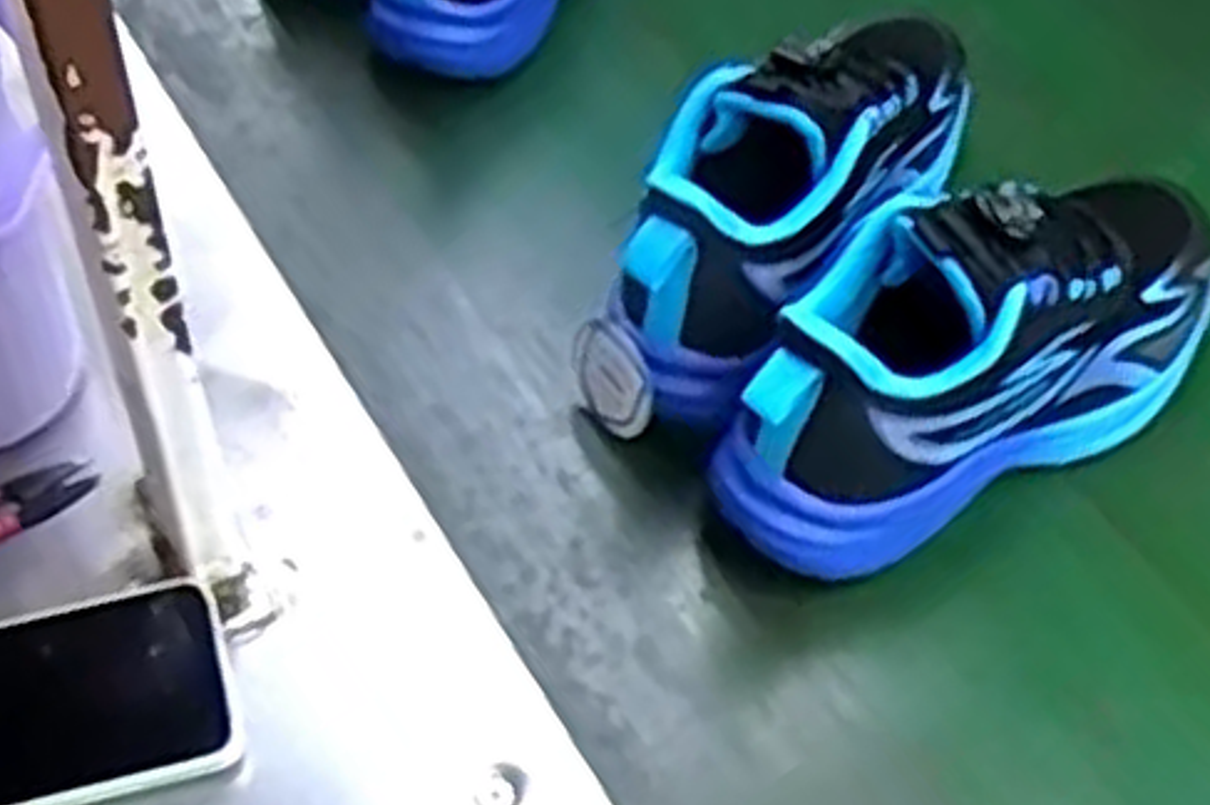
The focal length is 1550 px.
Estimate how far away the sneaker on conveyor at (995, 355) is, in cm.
58.2
